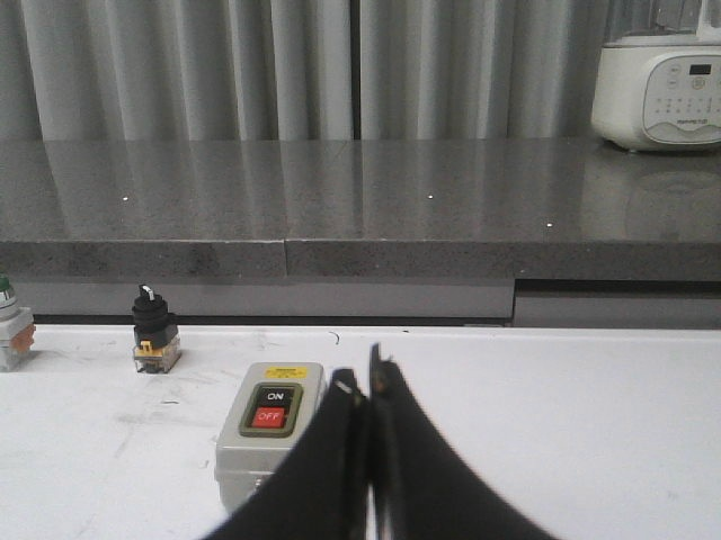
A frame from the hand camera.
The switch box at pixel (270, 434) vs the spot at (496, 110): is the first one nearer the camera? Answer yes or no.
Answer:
Yes
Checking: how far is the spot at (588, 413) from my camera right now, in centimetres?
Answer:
42.5
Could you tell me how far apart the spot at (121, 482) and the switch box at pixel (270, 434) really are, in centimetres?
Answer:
11.8
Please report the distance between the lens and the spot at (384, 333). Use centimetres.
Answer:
54.7
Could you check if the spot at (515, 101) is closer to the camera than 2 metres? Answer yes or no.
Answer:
Yes
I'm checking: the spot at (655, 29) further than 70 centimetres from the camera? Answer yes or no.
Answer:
Yes
